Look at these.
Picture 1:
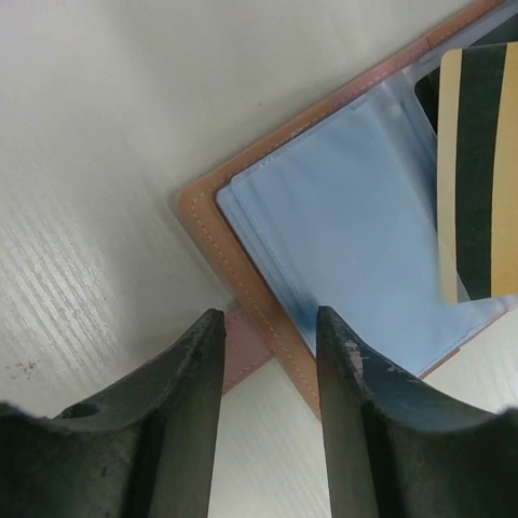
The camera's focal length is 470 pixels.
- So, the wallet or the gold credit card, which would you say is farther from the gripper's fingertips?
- the gold credit card
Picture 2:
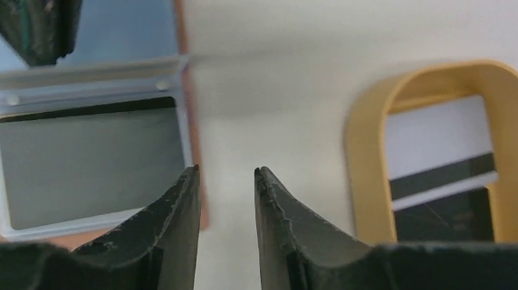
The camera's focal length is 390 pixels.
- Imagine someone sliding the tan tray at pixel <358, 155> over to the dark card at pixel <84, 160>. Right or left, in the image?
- left
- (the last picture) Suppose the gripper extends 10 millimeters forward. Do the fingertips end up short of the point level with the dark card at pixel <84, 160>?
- yep
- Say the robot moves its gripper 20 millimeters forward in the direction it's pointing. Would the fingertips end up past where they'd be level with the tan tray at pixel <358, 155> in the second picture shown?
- nope
